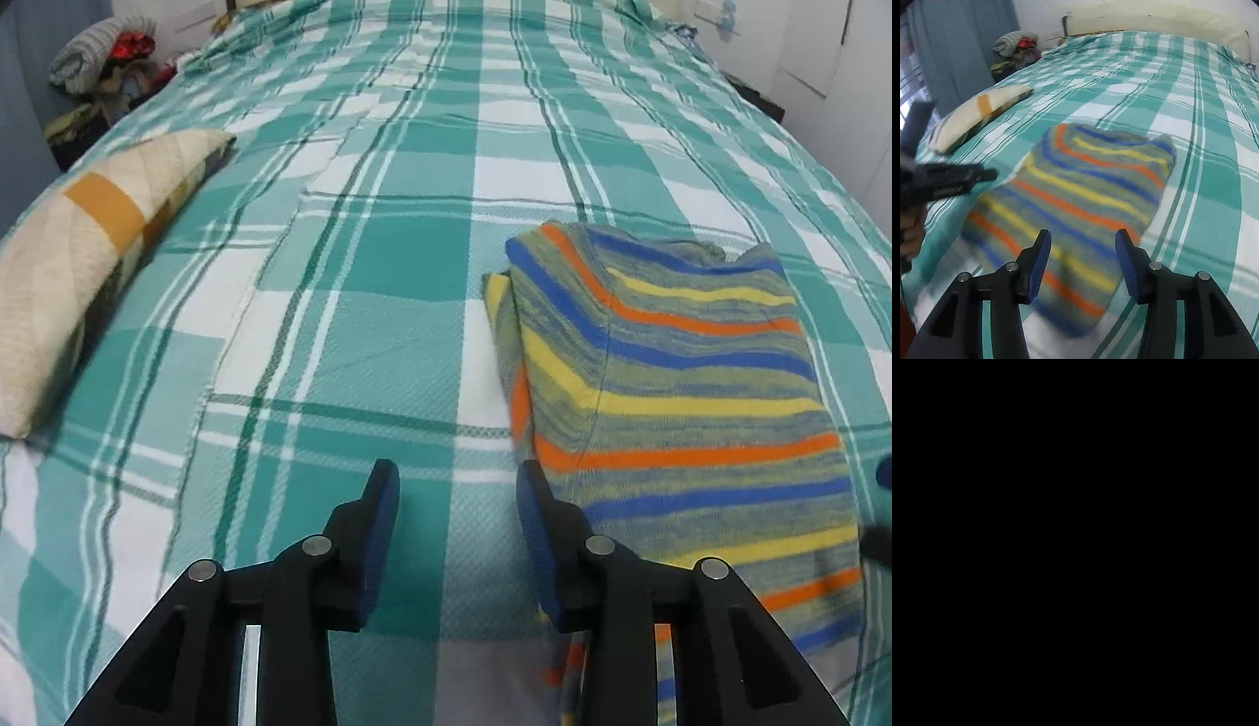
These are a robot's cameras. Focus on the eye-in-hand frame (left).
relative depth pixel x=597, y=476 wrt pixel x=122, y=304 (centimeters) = -6.8
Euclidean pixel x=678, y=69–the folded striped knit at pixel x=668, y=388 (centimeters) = 108.1
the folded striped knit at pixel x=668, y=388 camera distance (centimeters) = 16.8
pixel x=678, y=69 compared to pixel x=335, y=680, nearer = pixel x=335, y=680
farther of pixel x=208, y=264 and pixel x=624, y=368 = pixel x=208, y=264
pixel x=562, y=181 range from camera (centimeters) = 28.2
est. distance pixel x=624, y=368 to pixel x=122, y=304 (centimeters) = 32.7
